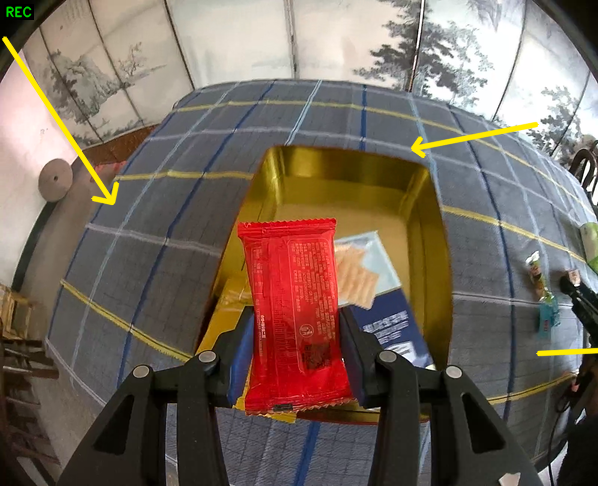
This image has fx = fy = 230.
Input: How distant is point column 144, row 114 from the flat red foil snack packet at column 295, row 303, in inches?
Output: 60
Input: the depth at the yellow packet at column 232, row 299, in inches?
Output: 6
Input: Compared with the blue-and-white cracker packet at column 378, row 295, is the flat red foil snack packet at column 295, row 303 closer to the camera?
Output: yes
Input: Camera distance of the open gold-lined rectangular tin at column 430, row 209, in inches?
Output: 8
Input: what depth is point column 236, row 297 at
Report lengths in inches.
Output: 6
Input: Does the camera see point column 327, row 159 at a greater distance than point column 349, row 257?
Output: yes
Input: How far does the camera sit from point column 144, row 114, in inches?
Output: 38
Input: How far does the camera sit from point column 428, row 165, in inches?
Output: 11
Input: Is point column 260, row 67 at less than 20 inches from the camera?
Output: no
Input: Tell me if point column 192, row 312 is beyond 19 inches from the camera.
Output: no
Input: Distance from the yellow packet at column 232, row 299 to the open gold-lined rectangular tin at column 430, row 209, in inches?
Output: 8
